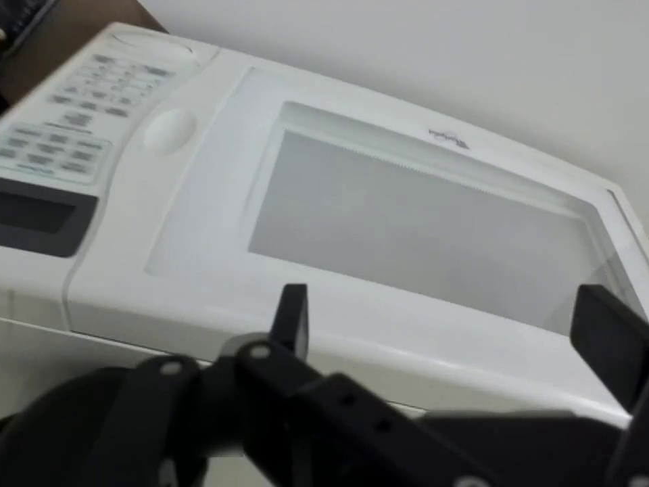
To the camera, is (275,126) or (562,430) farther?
(275,126)

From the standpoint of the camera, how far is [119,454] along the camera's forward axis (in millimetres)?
86

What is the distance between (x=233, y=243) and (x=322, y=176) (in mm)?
137

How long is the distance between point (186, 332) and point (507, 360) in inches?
6.93

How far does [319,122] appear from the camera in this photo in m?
0.426

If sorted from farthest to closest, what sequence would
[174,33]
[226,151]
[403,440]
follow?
[174,33], [226,151], [403,440]

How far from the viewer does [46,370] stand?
0.277 m

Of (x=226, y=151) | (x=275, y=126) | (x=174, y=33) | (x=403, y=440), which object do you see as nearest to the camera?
(x=403, y=440)

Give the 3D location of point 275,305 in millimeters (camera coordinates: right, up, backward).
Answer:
(-25, -32, -260)

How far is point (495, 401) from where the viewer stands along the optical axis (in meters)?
0.271

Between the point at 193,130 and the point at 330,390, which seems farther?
the point at 193,130

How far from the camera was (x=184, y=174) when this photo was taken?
1.016 feet

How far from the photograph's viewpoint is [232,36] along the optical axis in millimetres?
464

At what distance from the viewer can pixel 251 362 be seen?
11.2 cm

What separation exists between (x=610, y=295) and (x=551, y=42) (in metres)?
0.371

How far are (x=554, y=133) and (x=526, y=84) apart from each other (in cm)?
6.6

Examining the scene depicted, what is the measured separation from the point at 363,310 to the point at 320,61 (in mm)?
288

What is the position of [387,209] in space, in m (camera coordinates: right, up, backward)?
(0.051, 0.028, -0.399)

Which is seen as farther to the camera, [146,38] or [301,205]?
[146,38]

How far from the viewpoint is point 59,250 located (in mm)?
249

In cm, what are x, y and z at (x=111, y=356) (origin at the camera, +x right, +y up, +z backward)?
(-10.9, -5.8, -25.9)

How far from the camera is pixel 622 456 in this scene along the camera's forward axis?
0.073 metres

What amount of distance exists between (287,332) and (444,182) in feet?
1.143
